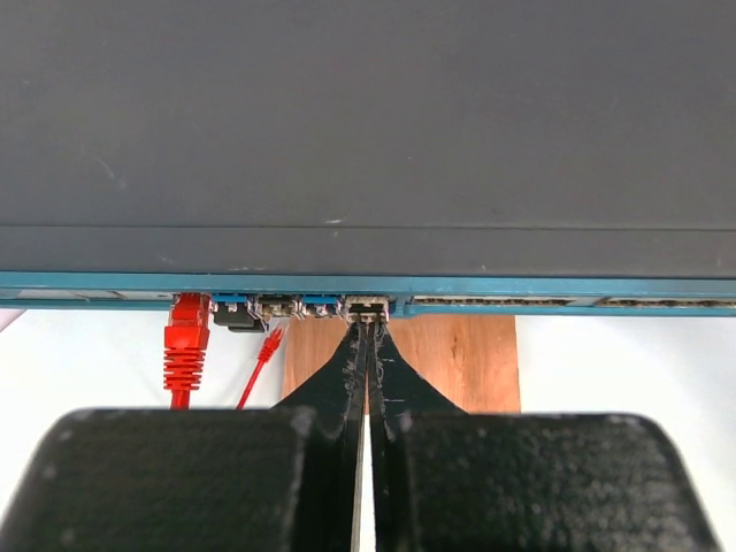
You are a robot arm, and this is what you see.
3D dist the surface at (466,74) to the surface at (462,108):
14 millimetres.
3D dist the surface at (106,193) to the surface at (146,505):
145 millimetres.
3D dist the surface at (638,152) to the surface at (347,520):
144 millimetres.
